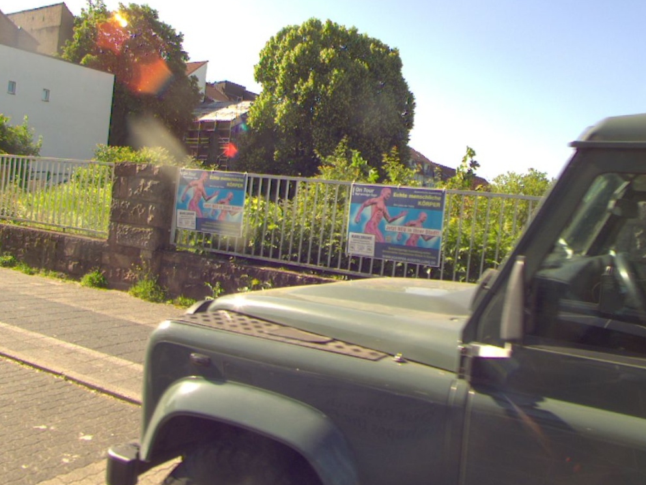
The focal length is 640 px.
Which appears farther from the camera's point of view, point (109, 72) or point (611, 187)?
point (109, 72)

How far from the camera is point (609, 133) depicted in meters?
1.64

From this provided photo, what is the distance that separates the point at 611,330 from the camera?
5.73 feet

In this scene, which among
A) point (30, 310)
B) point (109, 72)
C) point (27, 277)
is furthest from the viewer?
point (109, 72)

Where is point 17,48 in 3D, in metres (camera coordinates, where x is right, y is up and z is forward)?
(-28.92, 17.67, 60.12)

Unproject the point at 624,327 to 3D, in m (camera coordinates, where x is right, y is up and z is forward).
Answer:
(0.78, -0.21, 1.68)

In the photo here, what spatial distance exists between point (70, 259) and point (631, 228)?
966cm

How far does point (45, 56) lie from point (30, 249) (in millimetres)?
53429

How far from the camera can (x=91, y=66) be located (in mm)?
62502

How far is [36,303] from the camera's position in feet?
26.0

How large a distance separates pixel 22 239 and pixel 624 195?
10659 mm

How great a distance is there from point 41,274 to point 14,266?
660mm

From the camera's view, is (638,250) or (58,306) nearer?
(638,250)

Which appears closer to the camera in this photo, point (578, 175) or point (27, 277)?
point (578, 175)

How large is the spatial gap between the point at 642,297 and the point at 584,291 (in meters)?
0.13

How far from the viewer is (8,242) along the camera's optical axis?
10.8m

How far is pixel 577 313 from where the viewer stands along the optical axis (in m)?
1.66

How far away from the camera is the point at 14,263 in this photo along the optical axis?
34.9 feet

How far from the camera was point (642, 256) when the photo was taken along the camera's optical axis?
159cm

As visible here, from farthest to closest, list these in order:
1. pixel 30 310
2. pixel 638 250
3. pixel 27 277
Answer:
pixel 27 277 → pixel 30 310 → pixel 638 250

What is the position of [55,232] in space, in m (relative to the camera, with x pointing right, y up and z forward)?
(-4.54, 0.17, 10.81)

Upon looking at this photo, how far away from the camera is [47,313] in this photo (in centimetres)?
739

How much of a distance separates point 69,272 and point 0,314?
3031 millimetres
